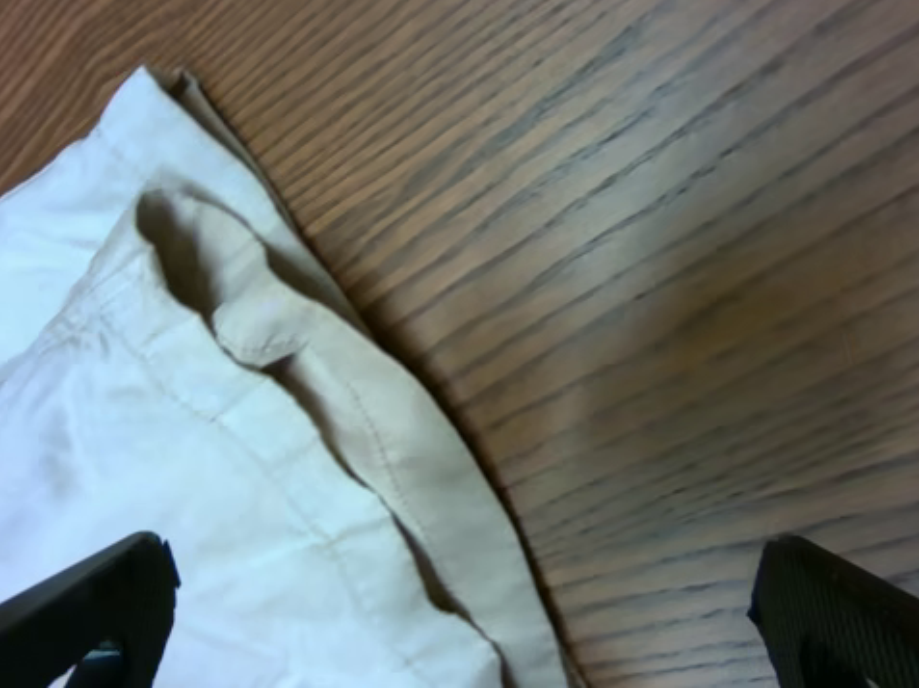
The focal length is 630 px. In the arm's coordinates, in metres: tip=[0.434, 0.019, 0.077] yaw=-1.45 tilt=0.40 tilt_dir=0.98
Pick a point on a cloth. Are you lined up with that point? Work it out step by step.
Cloth: pixel (126, 378)
Going straight down, the gripper lands at: (557, 414)
Offset right in the image ≈ -0.147 m
Offset up in the image ≈ 0.000 m
Image right, in the arm's axes = (cos(yaw), sin(yaw)) = (cos(-1.45), sin(-1.45)) = (0.121, -0.993)
Image up, in the arm's axes = (-sin(yaw), cos(yaw)) = (0.993, 0.121)
Move = offset right · image right + offset up · image up = -0.147 · (0.121, -0.993) + 0.000 · (0.993, 0.121) = (-0.018, 0.146) m
Goal = tip + move = (0.434, 0.019) + (-0.018, 0.146) = (0.416, 0.165) m
Length of the move = √((-0.018)² + 0.146²) = 0.147 m
Lined up (within 0.02 m)? 0.147 ≥ 0.02, so no
